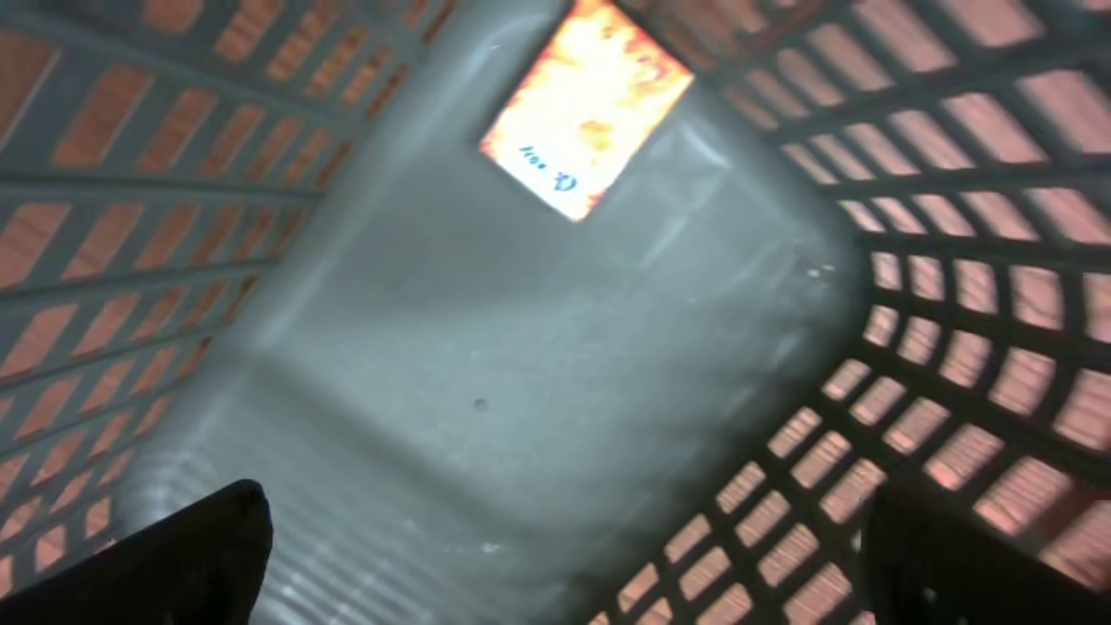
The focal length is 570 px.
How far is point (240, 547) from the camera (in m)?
0.083
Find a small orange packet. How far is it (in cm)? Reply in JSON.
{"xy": [589, 108], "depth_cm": 23.0}
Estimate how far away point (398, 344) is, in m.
0.277
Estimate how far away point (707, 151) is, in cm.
25.7
